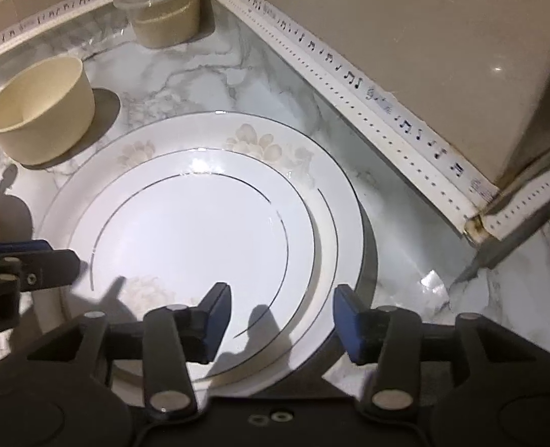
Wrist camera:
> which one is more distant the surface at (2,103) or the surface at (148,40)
the surface at (148,40)
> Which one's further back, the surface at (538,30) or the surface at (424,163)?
the surface at (424,163)
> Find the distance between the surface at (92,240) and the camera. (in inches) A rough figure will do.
about 9 in
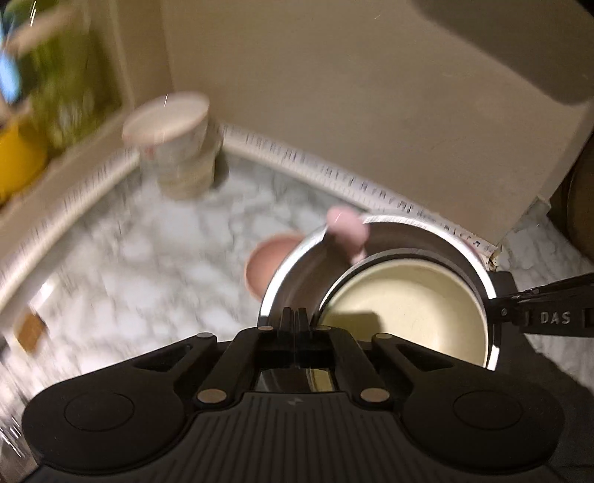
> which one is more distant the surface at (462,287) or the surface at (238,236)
the surface at (238,236)
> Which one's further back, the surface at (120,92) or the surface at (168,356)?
the surface at (120,92)
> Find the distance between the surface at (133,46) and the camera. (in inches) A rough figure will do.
about 10 in
